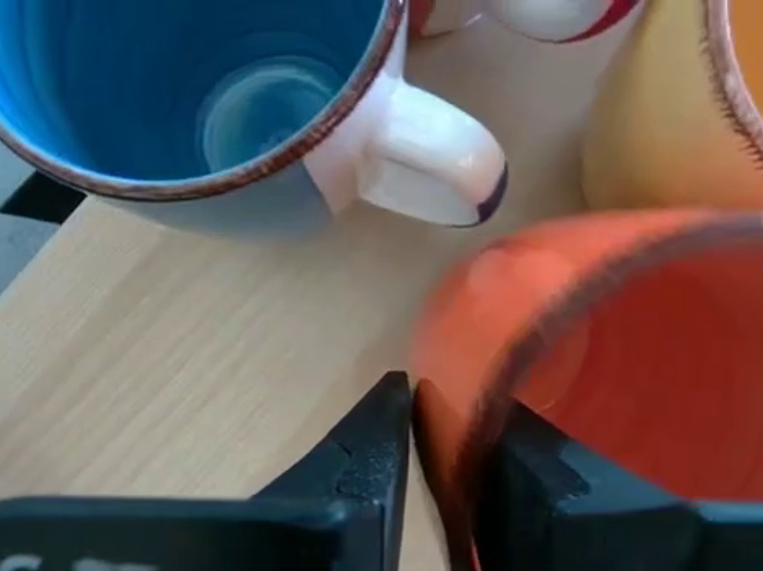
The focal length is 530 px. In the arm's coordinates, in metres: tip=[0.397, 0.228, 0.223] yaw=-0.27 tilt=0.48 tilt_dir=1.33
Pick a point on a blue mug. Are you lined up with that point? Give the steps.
Blue mug: pixel (179, 82)
Spot straight below the gripper: (412, 380)
Gap right in the image ~ -0.073 m
Gap up in the image ~ 0.093 m
Image right, in the arm's axes = (cos(yaw), sin(yaw)) = (cos(-0.27), sin(-0.27)) = (0.964, -0.267)
Image up, in the arm's axes = (-sin(yaw), cos(yaw)) = (0.267, 0.964)
Move = gap right * image right + gap up * image up = -0.073 * (0.964, -0.267) + 0.093 * (0.267, 0.964) = (-0.046, 0.109) m
Goal = tip + move = (0.397, 0.228) + (-0.046, 0.109) = (0.351, 0.337) m
Distance to move = sqrt((-0.046)**2 + 0.109**2) = 0.118 m
Lined up (within 0.02 m)? 0.118 >= 0.02, so no
